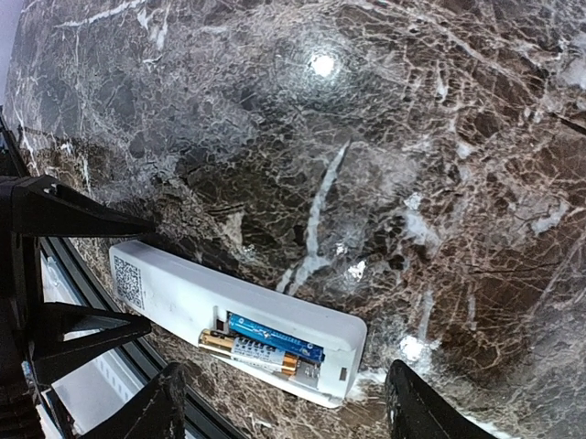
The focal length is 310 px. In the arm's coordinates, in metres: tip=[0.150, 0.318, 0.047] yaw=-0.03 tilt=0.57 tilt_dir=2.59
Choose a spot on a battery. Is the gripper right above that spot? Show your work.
Battery: pixel (239, 324)
Spot straight below the gripper: (310, 351)
Offset right in the picture ≈ -0.031 m
Offset up in the picture ≈ 0.005 m
Picture right, in the arm's axes = (cos(yaw), sin(yaw)) = (cos(-0.03), sin(-0.03)) = (1.000, -0.030)
Picture up, in the arm's axes = (-sin(yaw), cos(yaw)) = (0.030, 1.000)
Move = offset right × picture right + offset up × picture up = -0.031 × (1.000, -0.030) + 0.005 × (0.030, 1.000) = (-0.031, 0.006) m
New position = tip + move = (0.150, 0.318) + (-0.031, 0.006) = (0.119, 0.324) m
Distance to move = √((-0.031)² + 0.006²) = 0.032 m
Lined up (within 0.02 m)? 0.032 ≥ 0.02, so no
